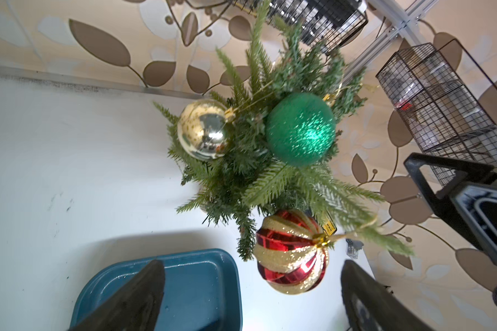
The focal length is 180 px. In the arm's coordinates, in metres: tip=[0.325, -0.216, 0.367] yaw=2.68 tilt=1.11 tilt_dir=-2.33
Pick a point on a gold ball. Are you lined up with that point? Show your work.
Gold ball: pixel (203, 137)
Going straight down, the gripper lands at: (160, 283)
Gap right in the picture ~ -0.028 m (measured parallel to the ground, though from here the point appears right of the landing spot)
Gap up in the picture ~ 0.100 m
Picture right, in the arm's axes = (cos(yaw), sin(yaw)) = (cos(2.68), sin(2.68)) = (-0.895, 0.445)
Picture up, in the arm's axes = (-sin(yaw), cos(yaw)) = (-0.445, -0.895)
Move = gap right * picture right + gap up * picture up = -0.028 * (-0.895, 0.445) + 0.100 * (-0.445, -0.895) = (-0.019, -0.102) m
Goal = tip + move = (0.325, -0.216) + (-0.019, -0.102) = (0.306, -0.318) m
Length of the move = sqrt((-0.019)**2 + (-0.102)**2) = 0.104 m
Lined up (within 0.02 m)? 0.104 >= 0.02, so no
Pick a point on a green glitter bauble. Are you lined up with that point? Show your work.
Green glitter bauble: pixel (300, 122)
Going straight down, the gripper lands at: (160, 283)
Gap right in the picture ~ 0.028 m
Gap up in the picture ~ 0.092 m
Picture right, in the arm's axes = (cos(yaw), sin(yaw)) = (cos(2.68), sin(2.68)) = (-0.895, 0.445)
Picture up, in the arm's axes = (-sin(yaw), cos(yaw)) = (-0.445, -0.895)
Move = gap right * picture right + gap up * picture up = 0.028 * (-0.895, 0.445) + 0.092 * (-0.445, -0.895) = (-0.066, -0.070) m
Goal = tip + move = (0.325, -0.216) + (-0.066, -0.070) = (0.259, -0.286) m
Length of the move = sqrt((-0.066)**2 + (-0.070)**2) = 0.096 m
Lined up (within 0.02 m)? 0.096 >= 0.02, so no
